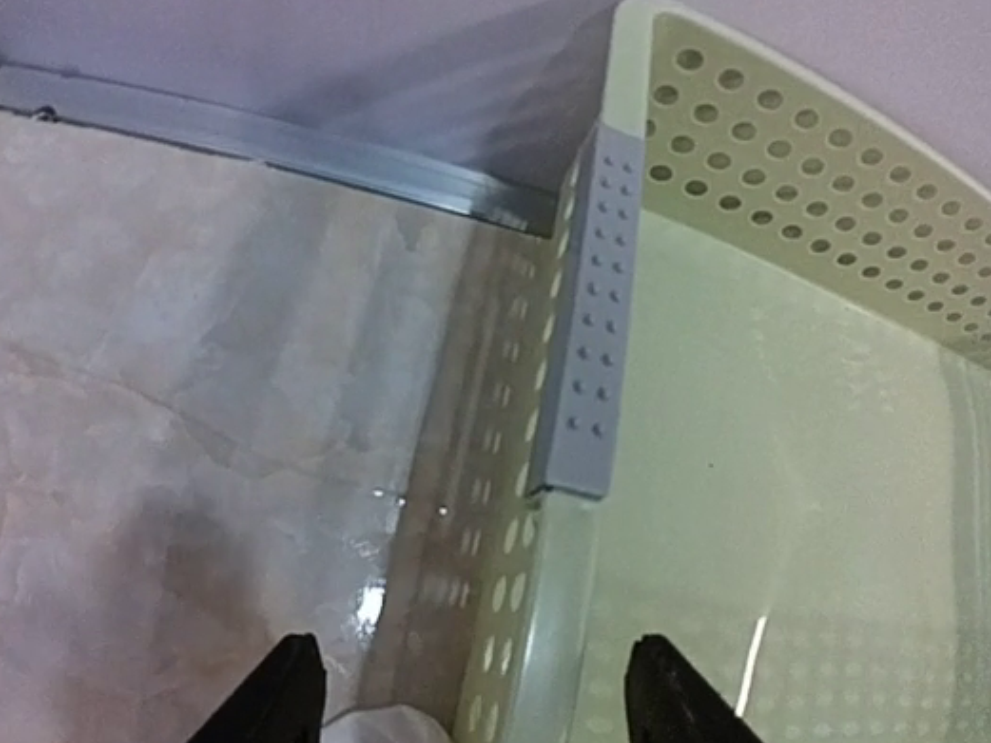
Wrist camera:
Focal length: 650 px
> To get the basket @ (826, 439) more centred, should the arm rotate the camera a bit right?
Yes
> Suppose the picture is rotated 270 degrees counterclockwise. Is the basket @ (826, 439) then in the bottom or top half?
Bottom
